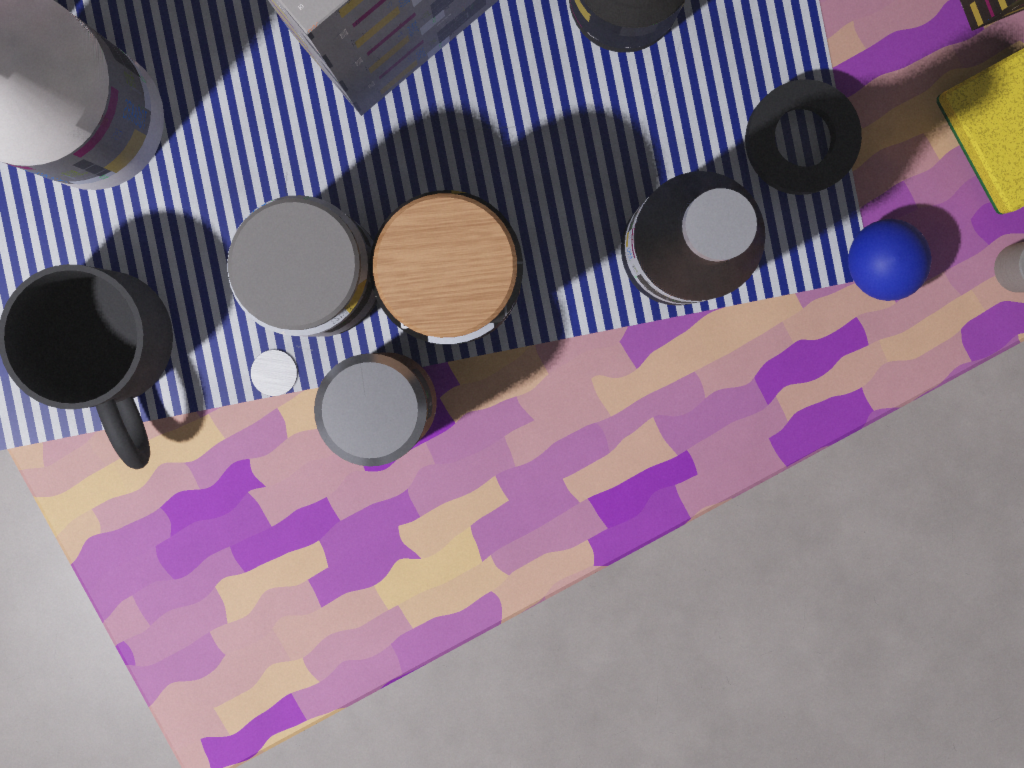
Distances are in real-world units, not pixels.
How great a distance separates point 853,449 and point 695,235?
1017 millimetres

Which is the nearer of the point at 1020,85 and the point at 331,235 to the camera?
the point at 331,235

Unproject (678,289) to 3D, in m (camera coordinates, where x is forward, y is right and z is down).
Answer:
(0.954, 0.077, -0.044)

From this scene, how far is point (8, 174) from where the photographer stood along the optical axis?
1.098 metres

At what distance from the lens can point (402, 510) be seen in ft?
3.616

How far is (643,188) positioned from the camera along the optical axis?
3.603 ft

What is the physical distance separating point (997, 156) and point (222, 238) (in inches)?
16.07

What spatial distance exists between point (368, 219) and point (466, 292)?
15.4cm

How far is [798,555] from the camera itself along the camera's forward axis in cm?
185.3

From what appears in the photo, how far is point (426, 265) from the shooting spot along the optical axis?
962mm

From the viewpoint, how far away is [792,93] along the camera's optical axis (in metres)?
1.078

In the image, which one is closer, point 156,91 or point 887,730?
point 156,91

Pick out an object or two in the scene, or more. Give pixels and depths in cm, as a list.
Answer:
- bottle (693, 239): 86.8 cm
- coin (273, 372): 109.8 cm

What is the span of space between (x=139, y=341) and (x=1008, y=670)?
108.8 cm

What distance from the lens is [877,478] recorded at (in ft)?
6.074

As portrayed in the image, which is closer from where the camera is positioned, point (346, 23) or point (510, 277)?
point (346, 23)

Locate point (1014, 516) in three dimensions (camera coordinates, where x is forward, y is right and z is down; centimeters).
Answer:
(185.2, 45.0, 11.9)

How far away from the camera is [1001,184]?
1.070 metres
